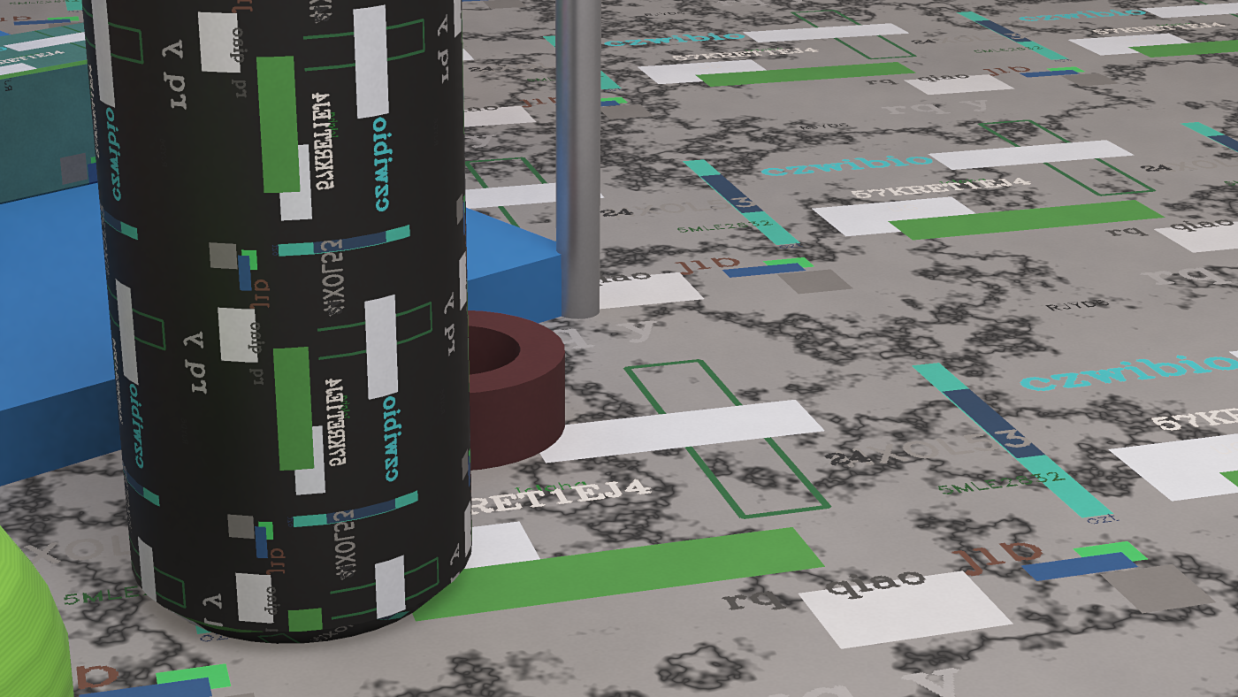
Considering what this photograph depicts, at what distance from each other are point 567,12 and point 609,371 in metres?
0.092

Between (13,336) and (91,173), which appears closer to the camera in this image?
(13,336)

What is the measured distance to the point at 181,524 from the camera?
38.3 cm

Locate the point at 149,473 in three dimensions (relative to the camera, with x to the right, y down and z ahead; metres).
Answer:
(-0.087, 0.023, 0.384)

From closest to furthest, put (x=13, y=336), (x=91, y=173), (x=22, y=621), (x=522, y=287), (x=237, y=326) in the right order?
(x=22, y=621) < (x=237, y=326) < (x=13, y=336) < (x=522, y=287) < (x=91, y=173)

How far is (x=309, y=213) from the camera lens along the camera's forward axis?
0.356m

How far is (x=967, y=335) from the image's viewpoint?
0.547 m

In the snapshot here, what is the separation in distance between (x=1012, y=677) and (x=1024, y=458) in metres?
0.100

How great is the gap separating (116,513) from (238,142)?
0.125m

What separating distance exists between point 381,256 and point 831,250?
267 millimetres

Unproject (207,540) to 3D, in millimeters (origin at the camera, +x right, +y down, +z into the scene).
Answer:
(-76, 36, 381)

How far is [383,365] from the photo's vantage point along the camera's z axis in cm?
37.3

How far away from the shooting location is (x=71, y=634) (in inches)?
15.58

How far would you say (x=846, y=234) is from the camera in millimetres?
624

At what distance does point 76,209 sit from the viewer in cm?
58.4

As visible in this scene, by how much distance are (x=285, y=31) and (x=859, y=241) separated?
30.3cm

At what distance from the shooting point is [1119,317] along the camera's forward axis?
1.840ft

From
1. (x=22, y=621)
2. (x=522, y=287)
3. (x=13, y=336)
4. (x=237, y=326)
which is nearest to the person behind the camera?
(x=22, y=621)

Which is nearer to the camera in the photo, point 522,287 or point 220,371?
point 220,371

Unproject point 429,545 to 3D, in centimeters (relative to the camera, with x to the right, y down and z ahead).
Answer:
(-3.6, 3.8, 39.4)

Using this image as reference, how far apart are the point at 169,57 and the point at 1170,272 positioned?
342 mm

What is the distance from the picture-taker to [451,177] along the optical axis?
37.7cm
